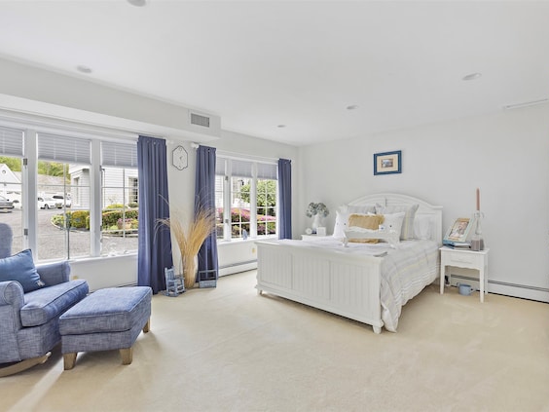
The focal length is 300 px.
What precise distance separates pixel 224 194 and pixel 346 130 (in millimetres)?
2275

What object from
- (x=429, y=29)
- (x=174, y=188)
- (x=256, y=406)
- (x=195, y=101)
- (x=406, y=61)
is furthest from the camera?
(x=174, y=188)

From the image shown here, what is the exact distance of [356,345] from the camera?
254 cm

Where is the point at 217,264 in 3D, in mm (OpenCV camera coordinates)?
(-899, 914, 4594)

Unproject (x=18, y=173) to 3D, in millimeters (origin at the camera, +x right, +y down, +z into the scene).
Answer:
(-2772, -348, 3096)

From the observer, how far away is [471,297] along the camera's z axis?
151 inches

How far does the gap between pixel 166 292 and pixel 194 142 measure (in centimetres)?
216

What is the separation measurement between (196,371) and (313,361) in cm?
88

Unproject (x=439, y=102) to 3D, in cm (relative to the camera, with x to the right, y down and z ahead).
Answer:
(197, -123, 361)

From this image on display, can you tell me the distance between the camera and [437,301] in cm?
366

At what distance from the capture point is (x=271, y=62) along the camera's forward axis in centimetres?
255

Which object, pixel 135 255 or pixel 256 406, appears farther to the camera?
pixel 135 255

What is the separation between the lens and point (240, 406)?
5.81ft

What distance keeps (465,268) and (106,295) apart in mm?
4288

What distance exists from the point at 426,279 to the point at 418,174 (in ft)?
5.56

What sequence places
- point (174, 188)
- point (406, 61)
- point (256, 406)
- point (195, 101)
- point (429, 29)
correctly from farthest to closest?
point (174, 188)
point (195, 101)
point (406, 61)
point (429, 29)
point (256, 406)

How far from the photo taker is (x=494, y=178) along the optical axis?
400 centimetres

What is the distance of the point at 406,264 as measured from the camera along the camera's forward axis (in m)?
3.24

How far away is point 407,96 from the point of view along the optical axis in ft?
11.2

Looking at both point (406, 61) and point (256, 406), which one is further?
point (406, 61)

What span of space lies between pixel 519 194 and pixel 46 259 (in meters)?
5.77

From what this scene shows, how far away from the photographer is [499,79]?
2984 millimetres
